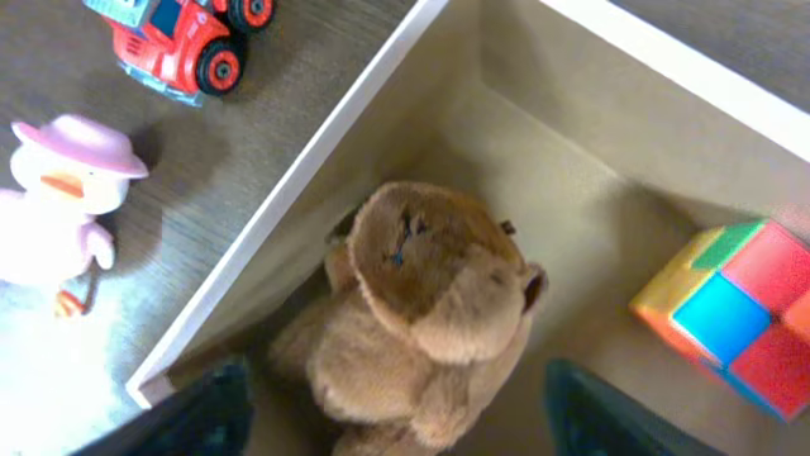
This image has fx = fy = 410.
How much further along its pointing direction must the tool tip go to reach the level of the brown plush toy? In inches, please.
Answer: 1.6 inches.
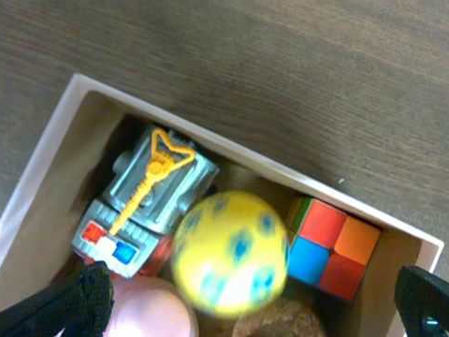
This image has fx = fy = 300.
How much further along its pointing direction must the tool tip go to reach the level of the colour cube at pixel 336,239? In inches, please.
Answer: 3.3 inches.
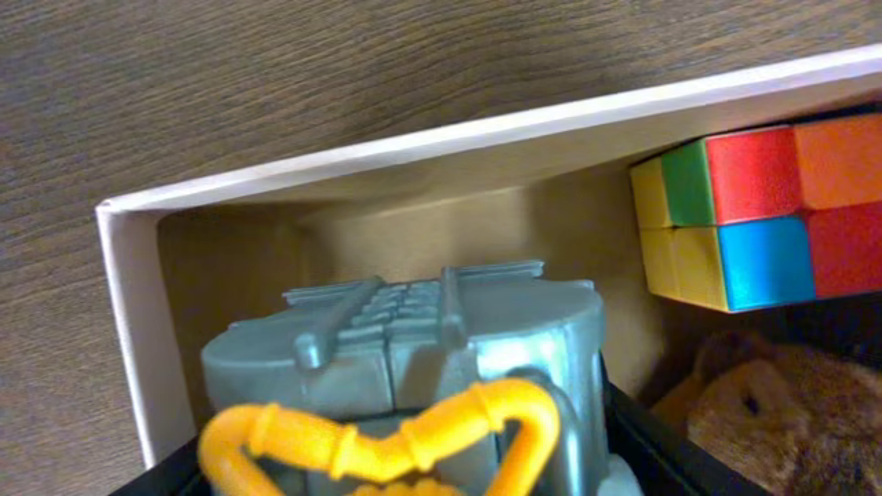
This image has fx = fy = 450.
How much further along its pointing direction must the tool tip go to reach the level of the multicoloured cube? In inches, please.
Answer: 1.7 inches.
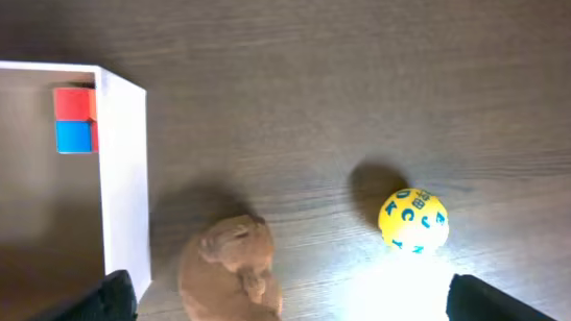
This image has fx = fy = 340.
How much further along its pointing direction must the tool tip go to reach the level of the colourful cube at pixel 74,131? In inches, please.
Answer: 6.8 inches.
